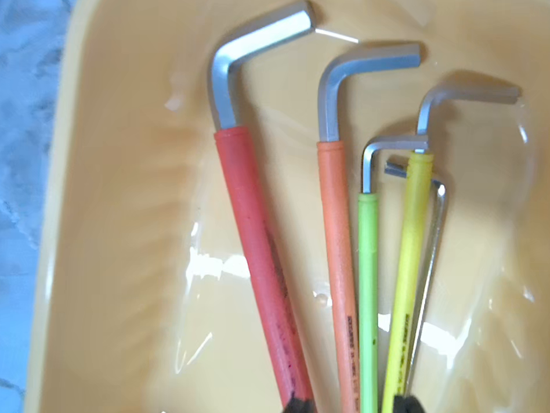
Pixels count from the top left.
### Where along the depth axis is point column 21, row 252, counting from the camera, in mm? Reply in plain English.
Seen from the camera, point column 21, row 252 lies at a depth of 231 mm.

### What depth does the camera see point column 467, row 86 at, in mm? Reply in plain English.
The z-distance from the camera to point column 467, row 86 is 137 mm.

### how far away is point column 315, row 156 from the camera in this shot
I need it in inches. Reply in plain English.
In this image, the depth of point column 315, row 156 is roughly 7 in.

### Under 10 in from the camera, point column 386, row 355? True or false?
True

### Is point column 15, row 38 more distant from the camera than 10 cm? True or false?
True

